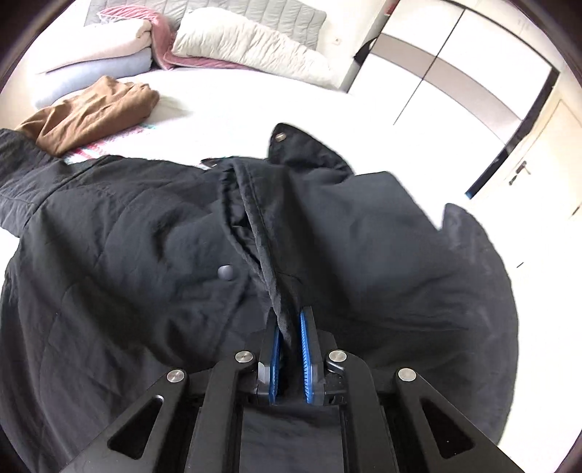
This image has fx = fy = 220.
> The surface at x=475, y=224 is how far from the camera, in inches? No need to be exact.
18
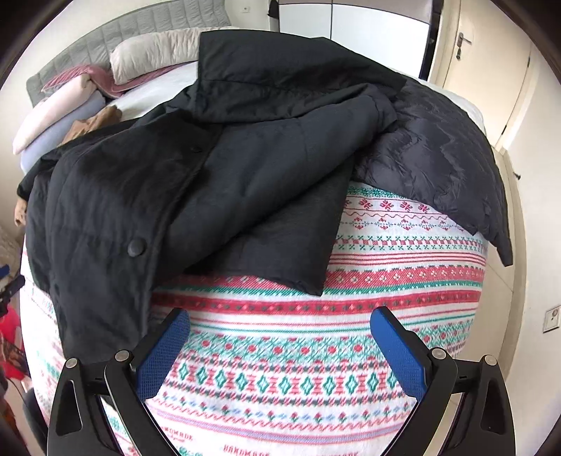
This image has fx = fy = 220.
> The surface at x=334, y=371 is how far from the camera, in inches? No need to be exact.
6
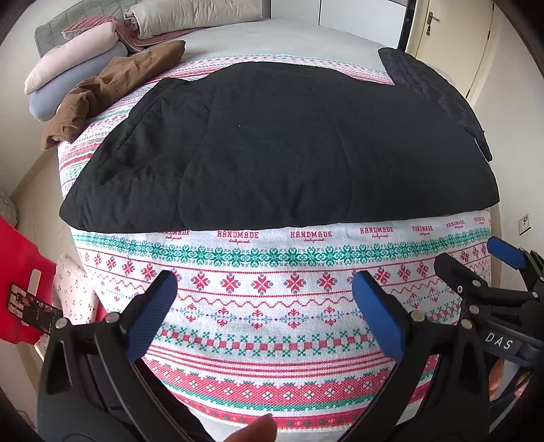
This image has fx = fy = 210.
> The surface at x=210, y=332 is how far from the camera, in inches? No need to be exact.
6
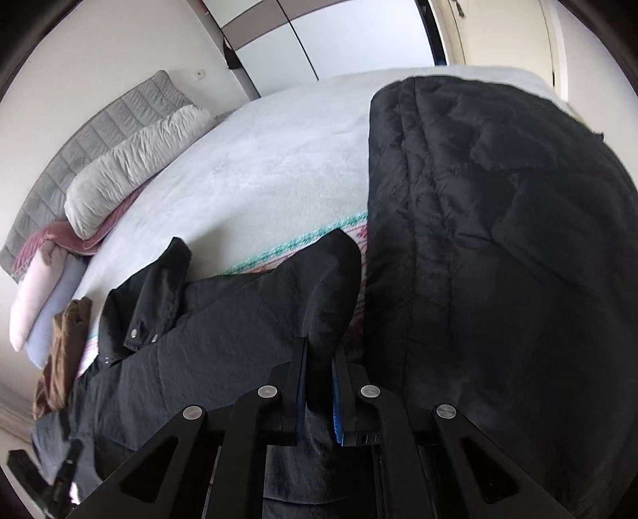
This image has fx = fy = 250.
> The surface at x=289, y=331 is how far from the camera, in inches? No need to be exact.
5
